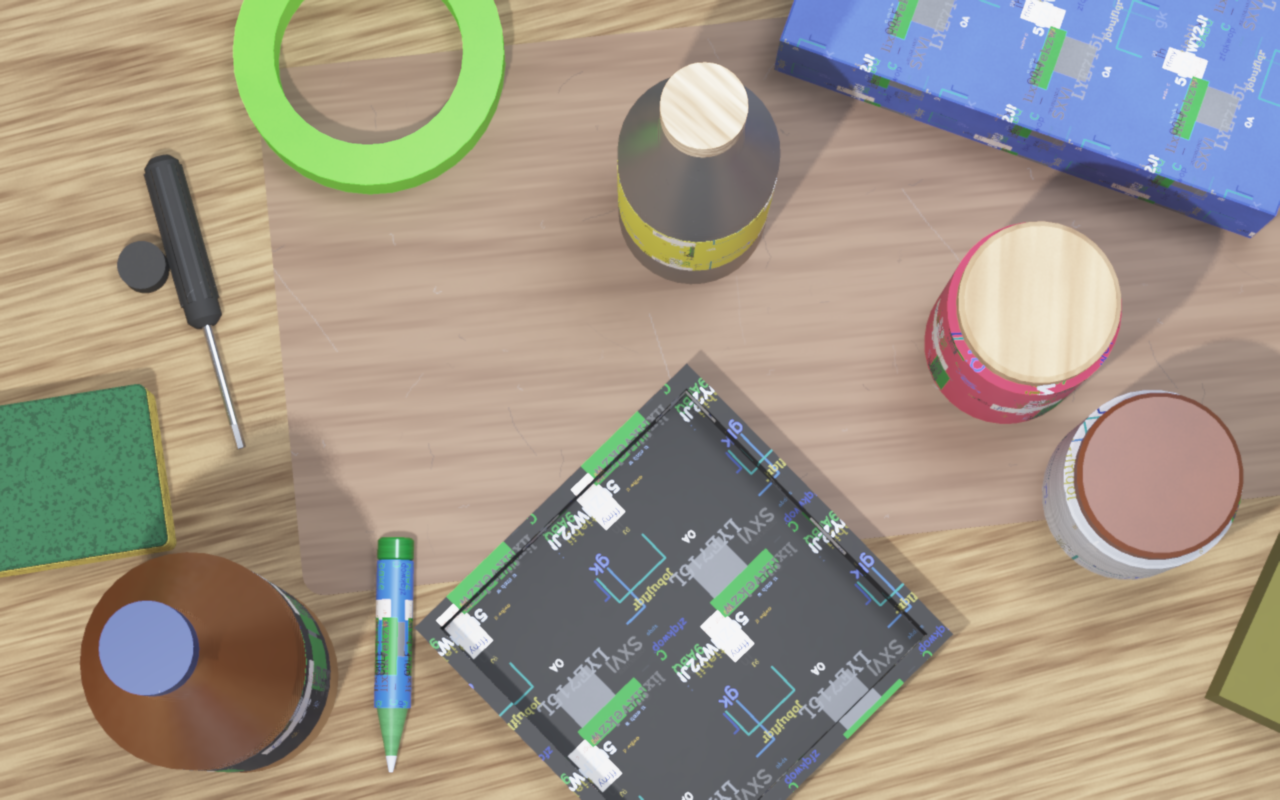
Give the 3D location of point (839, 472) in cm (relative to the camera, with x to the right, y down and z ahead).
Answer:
(8.0, 2.9, 149.4)

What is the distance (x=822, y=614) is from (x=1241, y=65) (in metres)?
0.27

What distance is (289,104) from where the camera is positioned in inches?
58.43

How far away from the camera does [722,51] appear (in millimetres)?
1512

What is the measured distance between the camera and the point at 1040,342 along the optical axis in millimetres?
1363

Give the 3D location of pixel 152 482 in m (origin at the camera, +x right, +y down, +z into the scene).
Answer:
(-0.191, 0.032, 1.459)

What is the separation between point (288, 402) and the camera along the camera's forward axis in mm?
1496

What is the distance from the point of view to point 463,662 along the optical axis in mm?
1458

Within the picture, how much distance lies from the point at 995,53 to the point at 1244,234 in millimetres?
135

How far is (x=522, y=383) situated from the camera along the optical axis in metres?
1.50

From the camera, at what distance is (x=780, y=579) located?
58.50 inches

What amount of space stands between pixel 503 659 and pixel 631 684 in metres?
0.05

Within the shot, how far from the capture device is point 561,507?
146.4cm

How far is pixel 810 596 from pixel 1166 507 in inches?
6.45
